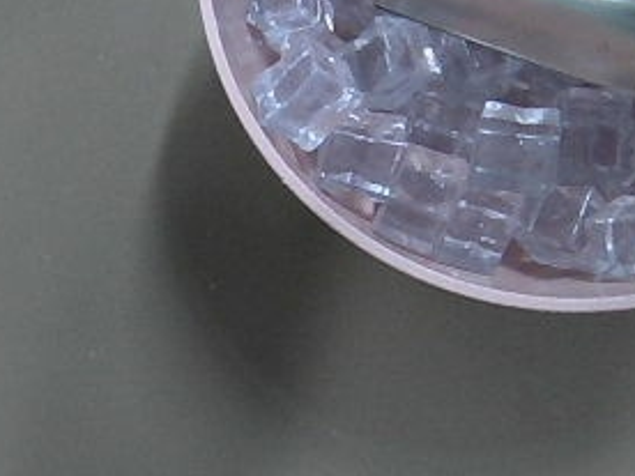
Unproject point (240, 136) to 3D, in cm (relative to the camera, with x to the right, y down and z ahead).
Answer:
(-2.8, -3.7, 39.4)

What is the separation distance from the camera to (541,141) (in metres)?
0.337

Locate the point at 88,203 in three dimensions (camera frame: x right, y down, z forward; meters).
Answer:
(-0.084, -0.013, 0.387)

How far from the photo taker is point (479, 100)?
0.338 meters

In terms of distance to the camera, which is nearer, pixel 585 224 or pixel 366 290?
pixel 585 224

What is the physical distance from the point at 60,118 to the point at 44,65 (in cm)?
2.1

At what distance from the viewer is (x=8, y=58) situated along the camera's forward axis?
395mm

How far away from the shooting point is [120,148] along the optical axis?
1.284ft

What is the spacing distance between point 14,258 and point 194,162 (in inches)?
2.95

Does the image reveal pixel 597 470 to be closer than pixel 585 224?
No

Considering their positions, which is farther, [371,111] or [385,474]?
[385,474]

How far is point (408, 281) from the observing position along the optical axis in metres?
0.387

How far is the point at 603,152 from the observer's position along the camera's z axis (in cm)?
33.6

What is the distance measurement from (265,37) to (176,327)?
109 millimetres

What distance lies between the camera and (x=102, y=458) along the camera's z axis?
37.3 centimetres

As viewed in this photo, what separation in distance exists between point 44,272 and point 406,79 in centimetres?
14.7

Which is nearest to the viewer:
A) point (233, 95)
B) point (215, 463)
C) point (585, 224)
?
point (233, 95)

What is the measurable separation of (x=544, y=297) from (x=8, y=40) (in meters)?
0.223

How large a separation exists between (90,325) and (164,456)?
55 millimetres

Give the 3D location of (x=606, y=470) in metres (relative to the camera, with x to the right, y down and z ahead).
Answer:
(0.100, 0.081, 0.378)

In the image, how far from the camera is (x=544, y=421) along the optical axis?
38.0 cm

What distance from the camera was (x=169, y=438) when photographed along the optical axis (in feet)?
1.230

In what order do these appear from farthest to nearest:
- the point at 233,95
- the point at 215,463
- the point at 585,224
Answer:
1. the point at 215,463
2. the point at 585,224
3. the point at 233,95
